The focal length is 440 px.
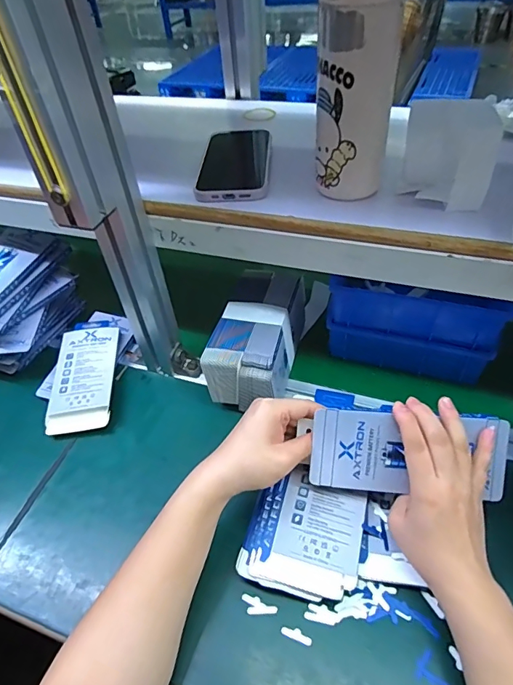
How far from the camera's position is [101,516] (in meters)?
0.474

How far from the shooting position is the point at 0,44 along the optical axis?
0.296 m

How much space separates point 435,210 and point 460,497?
0.256 meters

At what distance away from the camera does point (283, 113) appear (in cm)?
60.3

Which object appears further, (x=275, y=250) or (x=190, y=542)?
(x=275, y=250)

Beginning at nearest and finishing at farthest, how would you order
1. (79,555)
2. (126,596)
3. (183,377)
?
1. (126,596)
2. (79,555)
3. (183,377)

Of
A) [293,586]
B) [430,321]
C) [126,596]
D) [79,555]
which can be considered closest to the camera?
[126,596]

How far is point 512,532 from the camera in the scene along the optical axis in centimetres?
46.2

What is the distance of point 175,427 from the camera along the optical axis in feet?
1.793

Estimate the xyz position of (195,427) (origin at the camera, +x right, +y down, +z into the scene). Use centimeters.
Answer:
(-7.4, 10.4, 54.2)

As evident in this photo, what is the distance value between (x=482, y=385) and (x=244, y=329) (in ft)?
1.277

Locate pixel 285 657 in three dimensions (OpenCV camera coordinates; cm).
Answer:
(2.5, 26.6, 37.7)

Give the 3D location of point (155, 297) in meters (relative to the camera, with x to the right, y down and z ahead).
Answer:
(-0.119, -0.053, 0.522)

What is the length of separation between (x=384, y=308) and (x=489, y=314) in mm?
111

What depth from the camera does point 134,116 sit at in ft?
1.975

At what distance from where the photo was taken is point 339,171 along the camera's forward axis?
0.405m

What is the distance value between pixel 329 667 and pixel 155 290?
1.327ft

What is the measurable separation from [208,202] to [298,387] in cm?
25.0

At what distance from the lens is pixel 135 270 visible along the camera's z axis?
0.484 m

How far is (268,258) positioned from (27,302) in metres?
0.344

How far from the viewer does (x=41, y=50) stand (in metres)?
0.307

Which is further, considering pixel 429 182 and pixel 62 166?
pixel 429 182

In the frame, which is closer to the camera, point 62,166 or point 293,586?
point 62,166
